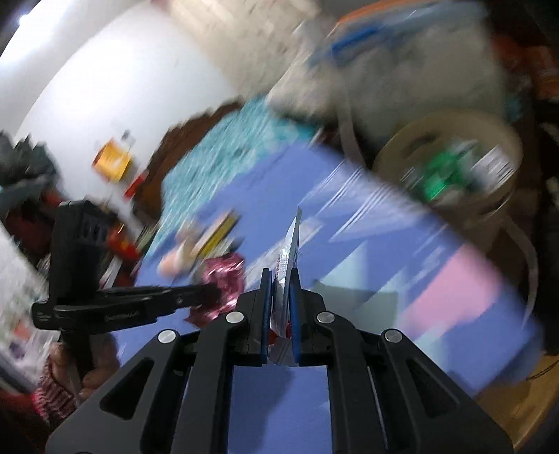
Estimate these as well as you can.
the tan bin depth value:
22.4 cm
